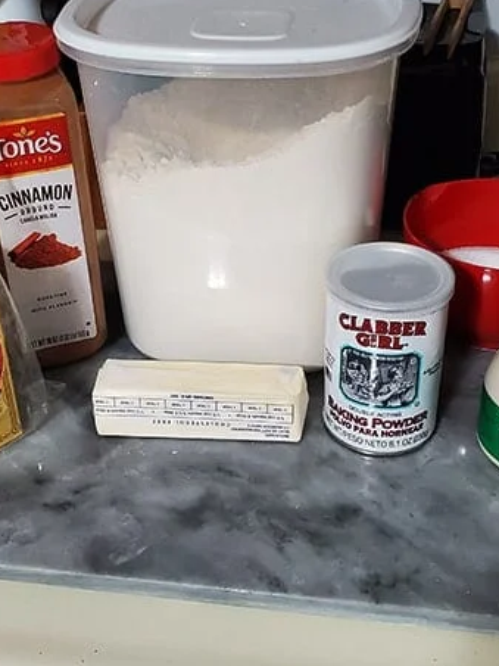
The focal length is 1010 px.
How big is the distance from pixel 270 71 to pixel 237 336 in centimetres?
19

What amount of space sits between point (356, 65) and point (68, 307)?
0.26 meters

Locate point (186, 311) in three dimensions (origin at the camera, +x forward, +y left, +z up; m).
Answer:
(0.66, 0.04, 0.01)

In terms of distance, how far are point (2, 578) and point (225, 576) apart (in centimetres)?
13

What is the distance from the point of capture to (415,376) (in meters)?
0.59

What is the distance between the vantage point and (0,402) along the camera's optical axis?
623mm

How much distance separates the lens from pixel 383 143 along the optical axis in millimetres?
622

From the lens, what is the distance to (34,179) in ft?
2.02

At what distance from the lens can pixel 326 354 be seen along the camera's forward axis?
24.0 inches

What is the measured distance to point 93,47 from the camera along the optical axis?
562 mm

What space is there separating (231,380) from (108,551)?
0.43 ft

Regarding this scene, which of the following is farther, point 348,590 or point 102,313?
point 102,313

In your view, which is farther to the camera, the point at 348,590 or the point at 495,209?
the point at 495,209

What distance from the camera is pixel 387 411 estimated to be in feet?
1.98

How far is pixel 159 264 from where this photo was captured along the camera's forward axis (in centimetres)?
65

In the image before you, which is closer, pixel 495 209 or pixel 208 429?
pixel 208 429

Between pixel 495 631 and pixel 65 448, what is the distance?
0.28m

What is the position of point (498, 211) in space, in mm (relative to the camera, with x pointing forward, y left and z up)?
(776, -193, 94)

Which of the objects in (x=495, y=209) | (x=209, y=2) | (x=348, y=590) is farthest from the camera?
(x=495, y=209)

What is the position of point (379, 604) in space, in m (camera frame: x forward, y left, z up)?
(0.54, -0.07, -0.14)

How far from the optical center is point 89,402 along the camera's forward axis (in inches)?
26.6

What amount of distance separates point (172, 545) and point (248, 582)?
51mm

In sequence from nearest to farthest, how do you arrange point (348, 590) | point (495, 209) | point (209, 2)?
point (348, 590) < point (209, 2) < point (495, 209)
